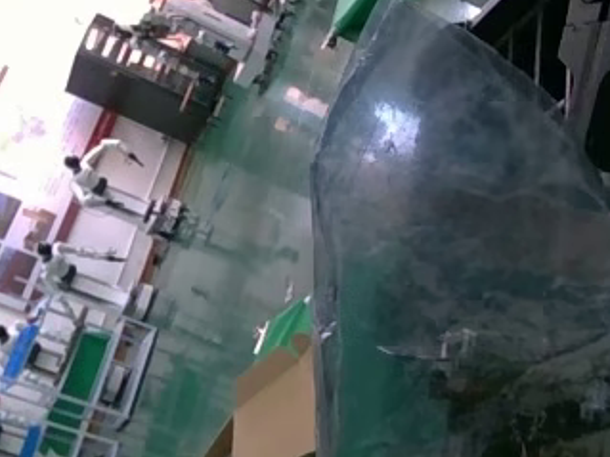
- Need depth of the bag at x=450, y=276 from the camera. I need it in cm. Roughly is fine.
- Approx. 19 centimetres
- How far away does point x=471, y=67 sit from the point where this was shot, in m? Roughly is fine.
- Approx. 0.20 metres
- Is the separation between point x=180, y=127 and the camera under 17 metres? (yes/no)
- Yes
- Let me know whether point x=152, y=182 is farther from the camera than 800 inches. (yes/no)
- No
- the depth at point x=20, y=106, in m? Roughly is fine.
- Approx. 8.07 metres
